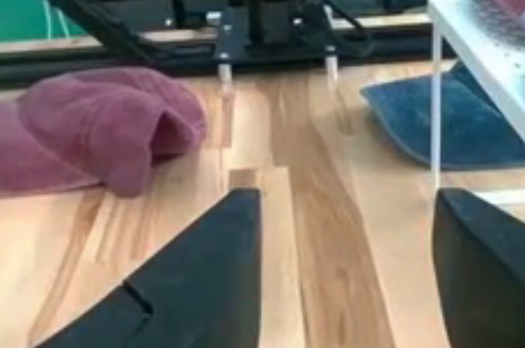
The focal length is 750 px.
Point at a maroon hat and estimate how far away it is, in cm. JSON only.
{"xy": [97, 122], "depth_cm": 53.0}
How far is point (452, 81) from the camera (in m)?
0.596
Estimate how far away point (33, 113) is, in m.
0.559
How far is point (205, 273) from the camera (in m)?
0.077
